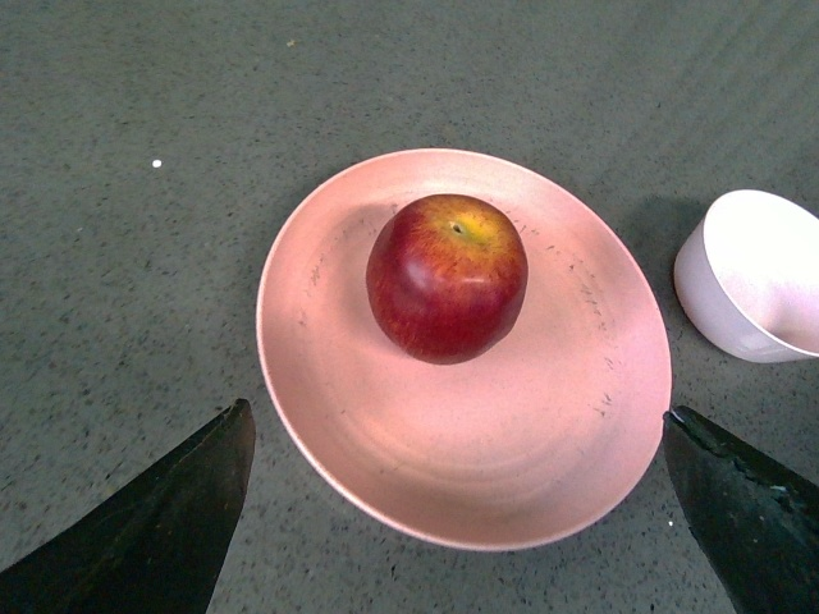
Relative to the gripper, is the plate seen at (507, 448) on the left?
no
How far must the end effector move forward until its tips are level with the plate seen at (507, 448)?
11.5 centimeters
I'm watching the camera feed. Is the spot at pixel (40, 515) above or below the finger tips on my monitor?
below
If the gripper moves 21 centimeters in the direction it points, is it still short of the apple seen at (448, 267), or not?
no
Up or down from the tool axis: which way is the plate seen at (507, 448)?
down
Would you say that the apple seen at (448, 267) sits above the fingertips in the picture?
yes
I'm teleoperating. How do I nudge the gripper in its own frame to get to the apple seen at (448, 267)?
right by 0.9 centimeters, down by 2.6 centimeters and forward by 12.8 centimeters
